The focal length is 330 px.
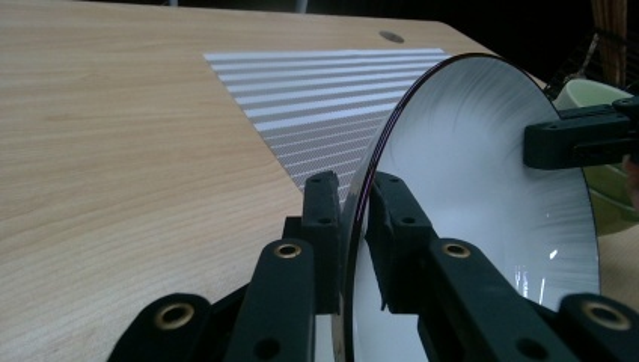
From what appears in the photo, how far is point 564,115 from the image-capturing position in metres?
0.168

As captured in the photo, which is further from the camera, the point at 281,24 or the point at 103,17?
the point at 281,24

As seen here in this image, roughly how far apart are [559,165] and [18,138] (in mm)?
344

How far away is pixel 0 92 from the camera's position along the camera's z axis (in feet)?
0.848

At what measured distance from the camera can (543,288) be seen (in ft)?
0.575

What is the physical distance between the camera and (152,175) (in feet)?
0.783

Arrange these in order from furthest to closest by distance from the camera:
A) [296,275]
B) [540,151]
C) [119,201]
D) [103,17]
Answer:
[103,17] > [119,201] > [540,151] > [296,275]

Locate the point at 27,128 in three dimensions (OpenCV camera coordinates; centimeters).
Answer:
(-21.6, -3.9, 24.0)

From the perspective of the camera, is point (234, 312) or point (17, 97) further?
point (17, 97)

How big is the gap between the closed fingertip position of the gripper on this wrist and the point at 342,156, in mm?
200

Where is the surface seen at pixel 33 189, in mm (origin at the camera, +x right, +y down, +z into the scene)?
(-183, 5, 207)

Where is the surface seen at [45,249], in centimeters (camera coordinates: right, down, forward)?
(-15.5, 3.8, 18.3)

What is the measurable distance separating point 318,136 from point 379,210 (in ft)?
0.794

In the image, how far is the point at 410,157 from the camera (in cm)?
13.5

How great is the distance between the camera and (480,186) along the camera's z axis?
167 mm

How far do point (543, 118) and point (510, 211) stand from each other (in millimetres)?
51

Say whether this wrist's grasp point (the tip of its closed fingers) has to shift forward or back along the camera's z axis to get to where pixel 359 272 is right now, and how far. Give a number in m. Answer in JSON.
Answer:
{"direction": "back", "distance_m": 0.017}

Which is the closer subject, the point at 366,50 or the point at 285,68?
the point at 285,68

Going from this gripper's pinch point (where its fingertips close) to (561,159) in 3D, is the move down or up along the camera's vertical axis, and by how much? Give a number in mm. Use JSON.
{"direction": "up", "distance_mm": 19}

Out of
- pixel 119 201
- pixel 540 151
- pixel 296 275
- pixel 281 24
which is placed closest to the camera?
pixel 296 275

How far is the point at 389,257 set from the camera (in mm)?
76

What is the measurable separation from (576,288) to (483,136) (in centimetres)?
10.1

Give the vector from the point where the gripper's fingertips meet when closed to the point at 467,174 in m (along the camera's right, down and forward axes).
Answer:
(0.064, -0.011, 0.049)

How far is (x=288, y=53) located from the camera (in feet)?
1.445

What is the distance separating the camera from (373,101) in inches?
15.79

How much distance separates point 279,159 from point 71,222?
15.2 cm

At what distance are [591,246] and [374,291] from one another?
0.499 feet
